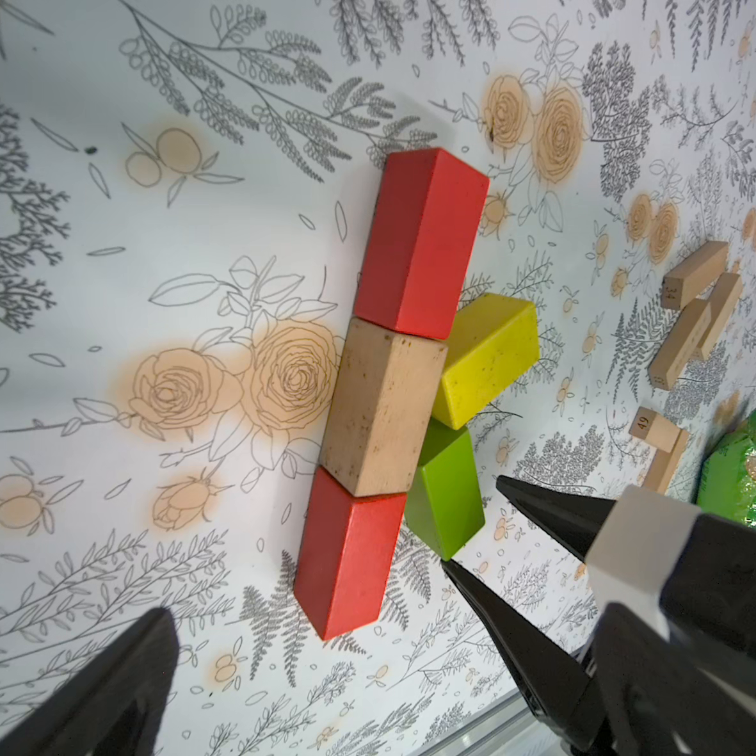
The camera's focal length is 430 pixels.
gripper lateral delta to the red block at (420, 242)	Right: 0.014 meters
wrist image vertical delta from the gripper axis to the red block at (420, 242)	Up: 0.061 meters
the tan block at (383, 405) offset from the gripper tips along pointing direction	0.074 meters
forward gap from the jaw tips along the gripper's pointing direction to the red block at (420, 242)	0.089 meters
